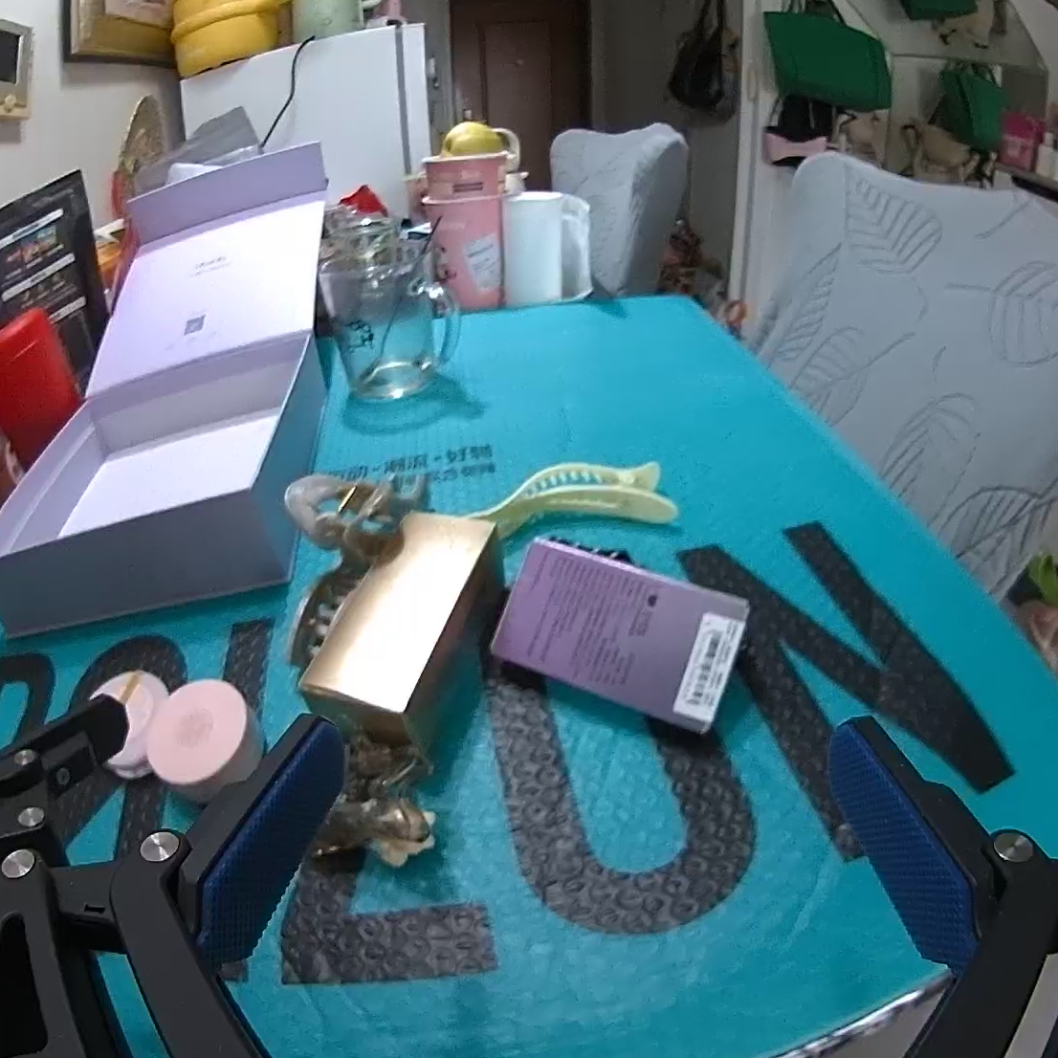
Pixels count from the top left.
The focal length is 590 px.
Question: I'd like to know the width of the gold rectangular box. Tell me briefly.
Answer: Side to side, the width of the gold rectangular box is about 5.4 centimeters.

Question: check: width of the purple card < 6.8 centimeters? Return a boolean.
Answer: True

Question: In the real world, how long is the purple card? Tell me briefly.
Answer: A ruler laid along the purple card would read about 8.9 centimeters.

